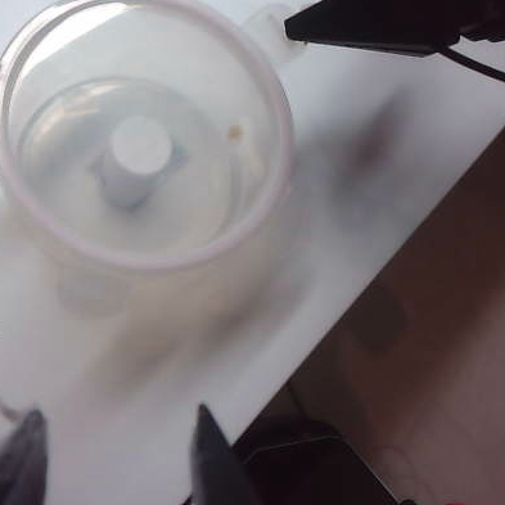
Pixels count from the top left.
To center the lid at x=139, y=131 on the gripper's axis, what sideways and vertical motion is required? left by 1.3 cm and down by 4.0 cm
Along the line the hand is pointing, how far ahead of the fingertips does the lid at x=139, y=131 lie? 22.3 cm
